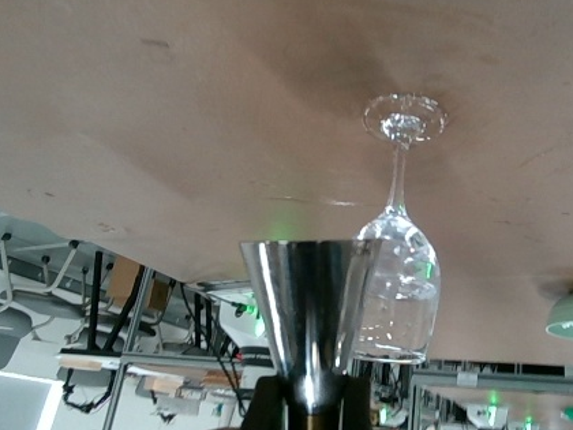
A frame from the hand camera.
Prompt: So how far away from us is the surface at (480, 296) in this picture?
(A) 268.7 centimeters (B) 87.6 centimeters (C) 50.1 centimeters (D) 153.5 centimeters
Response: B

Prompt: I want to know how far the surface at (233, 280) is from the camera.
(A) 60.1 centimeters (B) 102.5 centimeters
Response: B

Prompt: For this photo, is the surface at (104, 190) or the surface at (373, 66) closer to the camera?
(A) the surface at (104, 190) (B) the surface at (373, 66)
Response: B

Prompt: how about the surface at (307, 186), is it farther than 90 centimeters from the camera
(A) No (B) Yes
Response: A

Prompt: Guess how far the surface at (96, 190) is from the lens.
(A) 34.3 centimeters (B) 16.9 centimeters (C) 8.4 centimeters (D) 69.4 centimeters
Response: D

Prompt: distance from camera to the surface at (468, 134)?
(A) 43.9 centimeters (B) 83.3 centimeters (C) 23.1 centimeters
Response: A

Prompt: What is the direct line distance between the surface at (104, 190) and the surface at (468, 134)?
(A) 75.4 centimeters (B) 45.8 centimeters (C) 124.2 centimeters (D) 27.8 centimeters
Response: B

